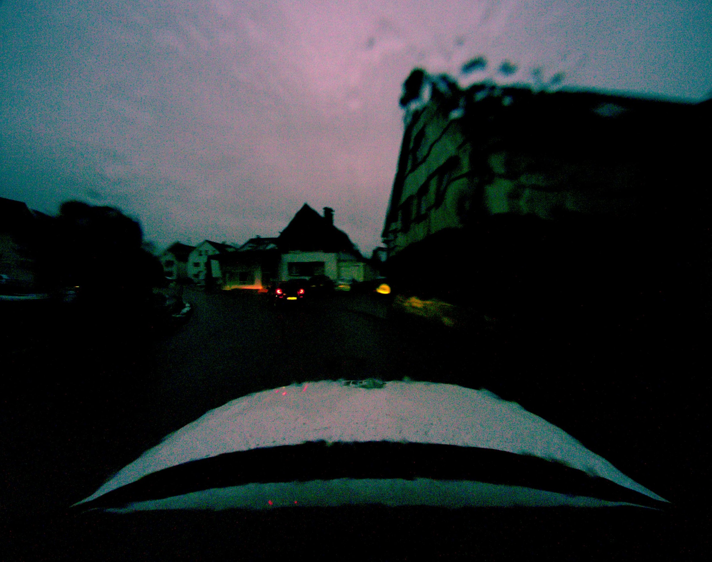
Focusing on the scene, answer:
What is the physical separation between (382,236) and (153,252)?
20878mm

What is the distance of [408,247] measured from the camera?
1158 centimetres

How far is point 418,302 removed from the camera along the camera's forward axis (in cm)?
1018

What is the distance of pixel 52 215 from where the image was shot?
7.80 metres

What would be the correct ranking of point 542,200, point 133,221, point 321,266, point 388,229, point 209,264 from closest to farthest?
point 542,200 < point 133,221 < point 388,229 < point 321,266 < point 209,264

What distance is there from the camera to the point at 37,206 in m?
7.37

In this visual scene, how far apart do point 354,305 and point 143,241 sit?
375 inches

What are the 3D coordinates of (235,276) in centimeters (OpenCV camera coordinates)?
(-1598, -37, 3405)

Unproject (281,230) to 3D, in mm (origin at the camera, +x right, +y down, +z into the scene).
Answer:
(-8911, -5358, 29774)

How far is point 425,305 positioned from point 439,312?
3.88 ft

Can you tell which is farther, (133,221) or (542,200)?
(133,221)

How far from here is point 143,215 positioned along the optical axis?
8.97 m

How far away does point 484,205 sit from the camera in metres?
6.58

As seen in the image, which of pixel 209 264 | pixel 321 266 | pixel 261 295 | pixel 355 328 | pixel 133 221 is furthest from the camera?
pixel 209 264

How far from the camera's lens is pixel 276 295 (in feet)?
49.3

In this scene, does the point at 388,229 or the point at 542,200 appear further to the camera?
the point at 388,229

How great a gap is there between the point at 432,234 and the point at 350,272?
20303mm

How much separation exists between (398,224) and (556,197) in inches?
277

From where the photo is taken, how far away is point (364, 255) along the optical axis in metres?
28.7

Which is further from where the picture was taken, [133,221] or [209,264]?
[209,264]

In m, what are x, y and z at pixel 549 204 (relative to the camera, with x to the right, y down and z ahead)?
(4.74, -1.87, 6.69)

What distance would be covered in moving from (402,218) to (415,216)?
6.61ft

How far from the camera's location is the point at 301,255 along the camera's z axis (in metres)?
29.9
